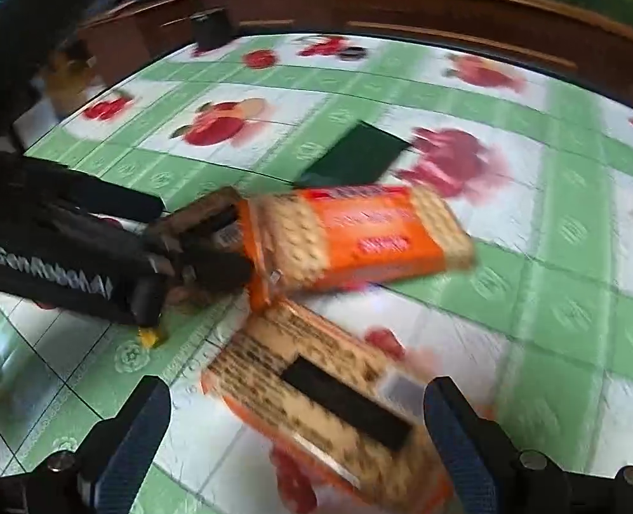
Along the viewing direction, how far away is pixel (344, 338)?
About 6.4 inches
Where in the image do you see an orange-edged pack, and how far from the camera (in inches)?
(333, 411), 5.6 inches
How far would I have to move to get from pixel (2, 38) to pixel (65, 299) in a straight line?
About 3.1 inches
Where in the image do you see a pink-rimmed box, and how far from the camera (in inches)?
This image doesn't seem to have a pink-rimmed box in it.
